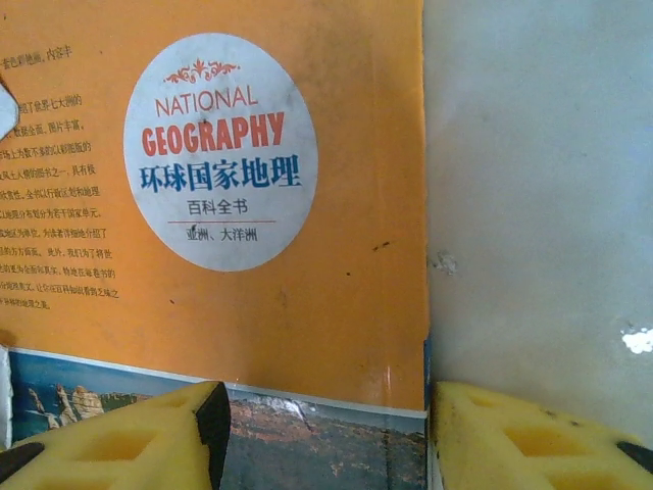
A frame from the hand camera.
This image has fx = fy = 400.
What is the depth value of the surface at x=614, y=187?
around 0.070 metres
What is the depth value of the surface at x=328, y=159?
around 0.085 metres
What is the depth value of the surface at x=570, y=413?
around 0.082 metres
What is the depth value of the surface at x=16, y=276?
around 0.128 metres
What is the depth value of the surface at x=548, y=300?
around 0.078 metres
